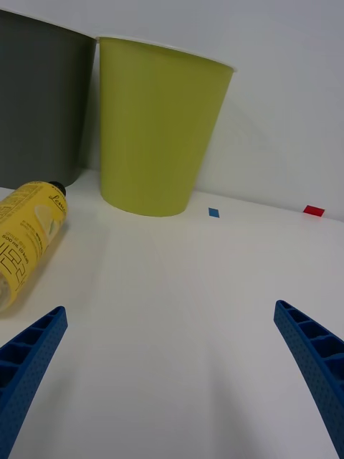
<question>The light green bin @ (157, 122) — how wide is it in reality (inches)? Format: JSON</question>
<answer>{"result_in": 6.5}</answer>
<question>How far back from the lens is the light green bin @ (157, 122) (inches)? Format: JSON</question>
<answer>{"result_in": 14.7}</answer>
<question>Any idea how far the bottle @ (28, 220) is from the light green bin @ (157, 122) (inches)? Format: JSON</question>
<answer>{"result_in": 8.3}</answer>
<question>I'm trying to tell which is farther from the camera, the bottle or the gray bin @ (44, 82). Format: JSON</question>
<answer>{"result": "gray bin"}</answer>
